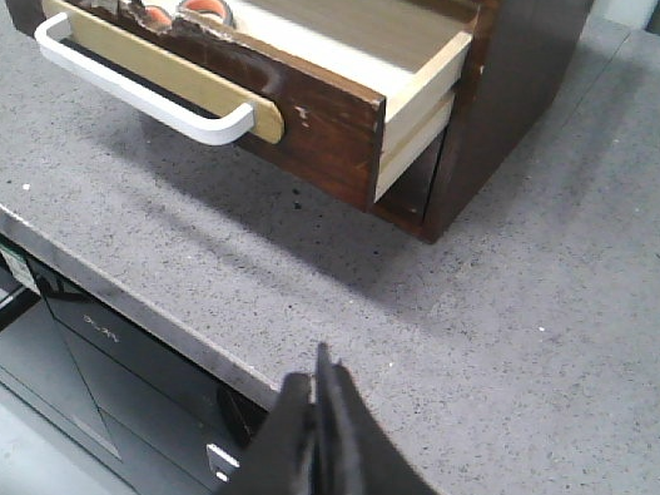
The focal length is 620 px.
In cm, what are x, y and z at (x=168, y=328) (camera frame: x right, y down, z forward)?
(-11.9, 6.0, 45.0)

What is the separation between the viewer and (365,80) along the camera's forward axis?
0.426 metres

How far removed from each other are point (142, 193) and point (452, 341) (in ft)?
0.917

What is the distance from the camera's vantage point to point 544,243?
0.501 m

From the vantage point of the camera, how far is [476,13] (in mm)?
357

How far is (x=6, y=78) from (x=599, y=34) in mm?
643

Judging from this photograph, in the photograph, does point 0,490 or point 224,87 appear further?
point 0,490

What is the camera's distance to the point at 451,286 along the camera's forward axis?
1.533 ft

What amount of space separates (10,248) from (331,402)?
579 millimetres

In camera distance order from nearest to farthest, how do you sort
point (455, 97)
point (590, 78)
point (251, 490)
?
point (251, 490)
point (455, 97)
point (590, 78)

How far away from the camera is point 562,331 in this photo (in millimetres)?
447

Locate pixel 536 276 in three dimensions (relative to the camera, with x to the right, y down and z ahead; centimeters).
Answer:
(15.7, 2.2, 47.8)

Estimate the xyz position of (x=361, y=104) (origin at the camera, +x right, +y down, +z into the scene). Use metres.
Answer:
(0.015, -0.069, 0.301)

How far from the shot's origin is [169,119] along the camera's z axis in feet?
1.142

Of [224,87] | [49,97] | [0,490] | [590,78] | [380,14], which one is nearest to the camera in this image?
[224,87]

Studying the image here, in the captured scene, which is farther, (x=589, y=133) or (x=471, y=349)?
(x=589, y=133)

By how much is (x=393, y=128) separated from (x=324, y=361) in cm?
22.7

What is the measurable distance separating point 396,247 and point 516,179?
139 mm

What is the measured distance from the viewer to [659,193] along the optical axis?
54.9cm

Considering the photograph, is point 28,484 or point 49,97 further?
point 28,484

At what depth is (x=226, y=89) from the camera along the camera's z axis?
34.9 centimetres

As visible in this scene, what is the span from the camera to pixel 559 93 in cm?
64.1

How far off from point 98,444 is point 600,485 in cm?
87.3
